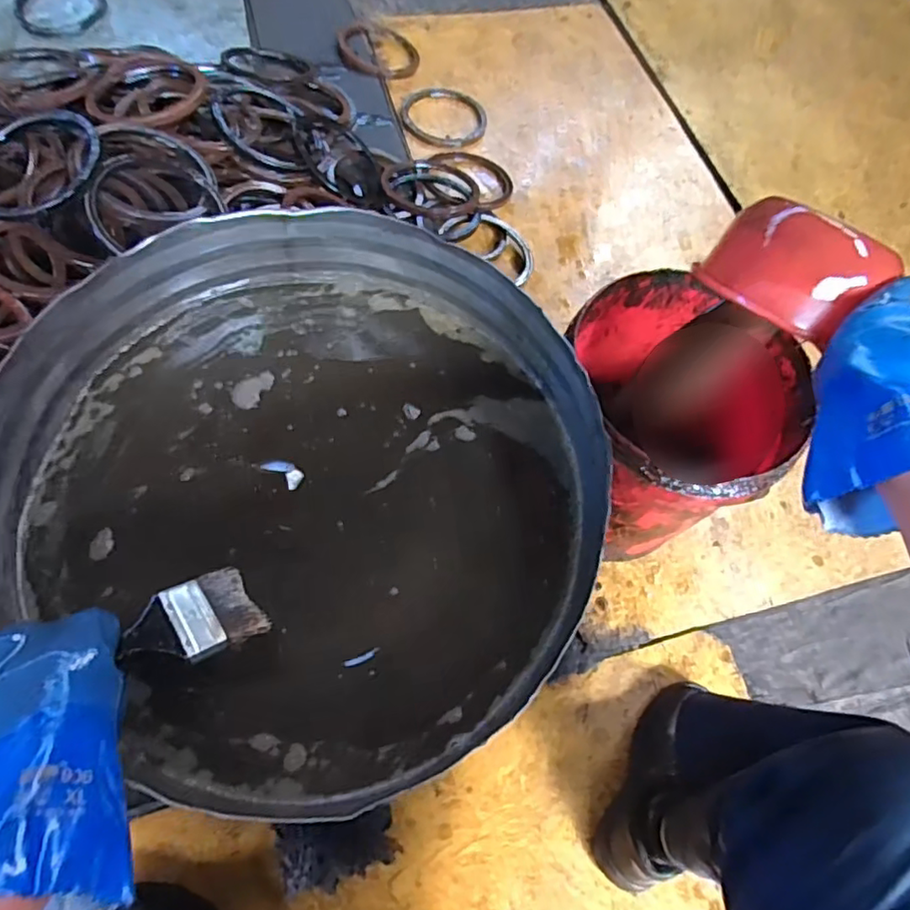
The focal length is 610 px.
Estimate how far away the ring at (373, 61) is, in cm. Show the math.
Edges: (336, 38), (419, 64)
True size: about 21.9 cm
Size in pixels = sqrt((419 - 336)^2 + (64 - 38)^2) = 87 px
Depth = focal length * true size / size in pixels = 610 * 21.9 / 87 = 153.6 cm
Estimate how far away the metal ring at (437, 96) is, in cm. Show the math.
Edges: (398, 118), (487, 118)
True size: about 21.1 cm
Size in pixels = 487 - 398 = 89 px
Depth = focal length * true size / size in pixels = 610 * 21.1 / 89 = 144.6 cm
